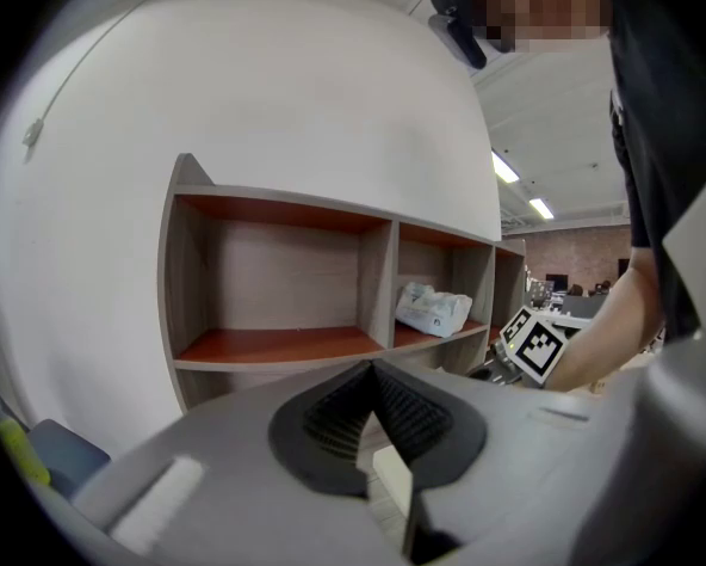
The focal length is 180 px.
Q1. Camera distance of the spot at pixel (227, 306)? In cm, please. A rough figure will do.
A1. The depth is 29 centimetres.

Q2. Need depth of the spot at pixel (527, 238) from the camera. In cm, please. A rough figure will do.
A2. Close to 351 centimetres.

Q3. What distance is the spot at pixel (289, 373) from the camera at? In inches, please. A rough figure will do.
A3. It's 13 inches away.

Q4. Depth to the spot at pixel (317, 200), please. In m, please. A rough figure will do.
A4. Around 0.21 metres.

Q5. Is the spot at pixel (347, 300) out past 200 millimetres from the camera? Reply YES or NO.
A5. YES.

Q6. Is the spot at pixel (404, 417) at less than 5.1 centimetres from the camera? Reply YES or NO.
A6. NO.

